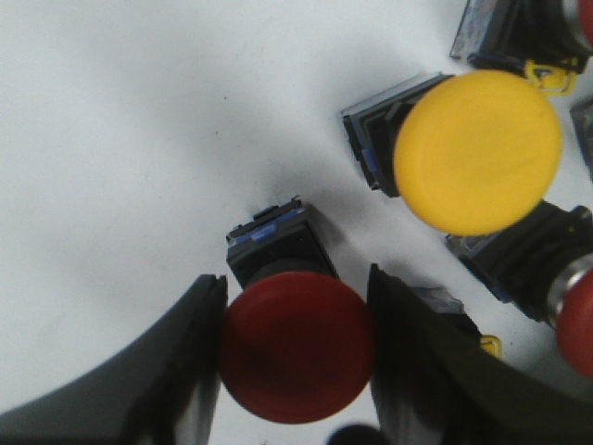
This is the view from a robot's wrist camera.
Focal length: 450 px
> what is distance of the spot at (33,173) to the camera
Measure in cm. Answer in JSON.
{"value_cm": 17.1}
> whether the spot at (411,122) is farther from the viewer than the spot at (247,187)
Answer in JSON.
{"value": false}
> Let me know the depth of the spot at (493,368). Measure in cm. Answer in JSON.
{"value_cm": 7.6}
